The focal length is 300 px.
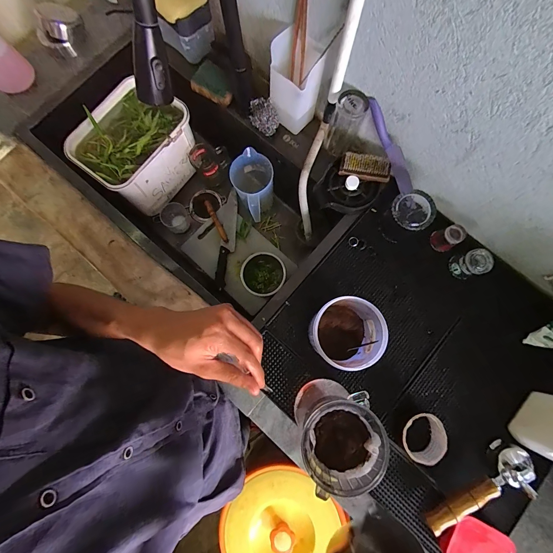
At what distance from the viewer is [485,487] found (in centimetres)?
52.0

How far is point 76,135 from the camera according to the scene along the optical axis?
68.7cm

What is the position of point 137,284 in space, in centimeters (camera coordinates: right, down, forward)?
(-29.5, 1.7, 62.7)

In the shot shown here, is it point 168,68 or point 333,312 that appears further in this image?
point 168,68

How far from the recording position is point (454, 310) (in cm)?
62.4

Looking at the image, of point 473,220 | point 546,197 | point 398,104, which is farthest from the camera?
point 473,220

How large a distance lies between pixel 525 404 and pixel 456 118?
54.4 cm

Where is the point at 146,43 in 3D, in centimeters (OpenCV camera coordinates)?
(-16.2, -29.1, 36.8)

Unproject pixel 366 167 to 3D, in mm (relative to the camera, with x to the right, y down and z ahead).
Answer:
(191, -232, 626)

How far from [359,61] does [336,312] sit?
45.2 centimetres

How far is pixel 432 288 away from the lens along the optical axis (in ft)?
2.071

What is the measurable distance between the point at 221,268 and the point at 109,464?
582 millimetres

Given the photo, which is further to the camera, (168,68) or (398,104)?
(168,68)

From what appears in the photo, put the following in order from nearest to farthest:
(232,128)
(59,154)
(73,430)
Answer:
(73,430), (59,154), (232,128)

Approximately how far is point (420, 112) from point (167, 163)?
57.8cm

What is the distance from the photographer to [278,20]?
0.574 m

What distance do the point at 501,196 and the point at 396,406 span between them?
1.430ft

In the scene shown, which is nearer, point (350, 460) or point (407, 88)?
point (350, 460)

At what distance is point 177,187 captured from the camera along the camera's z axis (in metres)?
0.880

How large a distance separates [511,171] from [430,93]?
183 mm

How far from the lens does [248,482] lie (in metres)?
0.703

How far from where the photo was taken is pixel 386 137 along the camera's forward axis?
0.586 meters

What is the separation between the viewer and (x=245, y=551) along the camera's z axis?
67.9 cm
